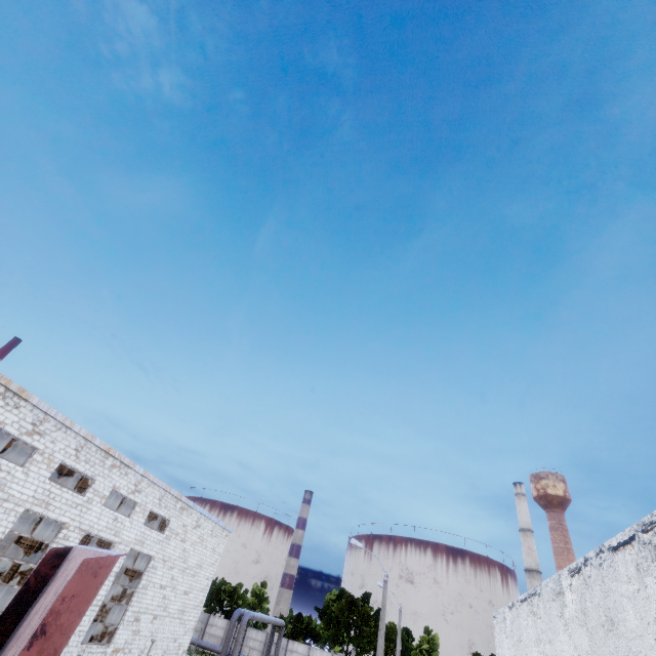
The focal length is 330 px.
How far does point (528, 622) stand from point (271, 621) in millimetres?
35509

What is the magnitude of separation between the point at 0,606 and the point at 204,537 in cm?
1401

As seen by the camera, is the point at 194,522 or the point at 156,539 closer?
the point at 156,539

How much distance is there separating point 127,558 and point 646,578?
34.3 meters

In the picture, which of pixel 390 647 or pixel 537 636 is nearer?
pixel 537 636

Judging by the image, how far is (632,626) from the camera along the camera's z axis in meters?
5.26

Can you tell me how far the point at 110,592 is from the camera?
25125 millimetres

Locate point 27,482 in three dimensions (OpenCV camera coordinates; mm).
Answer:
(-15950, 8179, 17391)

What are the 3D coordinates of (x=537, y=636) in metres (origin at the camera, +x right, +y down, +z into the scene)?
(6.18, 9.08, 9.67)

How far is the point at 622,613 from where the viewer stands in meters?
5.54

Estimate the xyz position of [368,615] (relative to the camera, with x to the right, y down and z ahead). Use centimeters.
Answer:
(517, 3673, 4191)

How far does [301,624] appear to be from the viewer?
4456cm

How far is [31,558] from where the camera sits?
1116 inches

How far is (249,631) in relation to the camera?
42656mm

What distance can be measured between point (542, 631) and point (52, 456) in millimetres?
23590

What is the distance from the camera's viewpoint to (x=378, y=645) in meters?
17.7

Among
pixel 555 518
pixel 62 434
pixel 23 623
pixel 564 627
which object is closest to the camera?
pixel 23 623

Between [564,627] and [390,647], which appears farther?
[390,647]

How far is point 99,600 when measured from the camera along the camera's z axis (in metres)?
21.4

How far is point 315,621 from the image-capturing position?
47906mm

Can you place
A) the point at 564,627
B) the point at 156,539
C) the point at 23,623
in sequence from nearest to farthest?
the point at 23,623 < the point at 564,627 < the point at 156,539

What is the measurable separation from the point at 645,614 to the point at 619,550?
0.87 meters

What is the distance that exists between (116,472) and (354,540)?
1664 cm
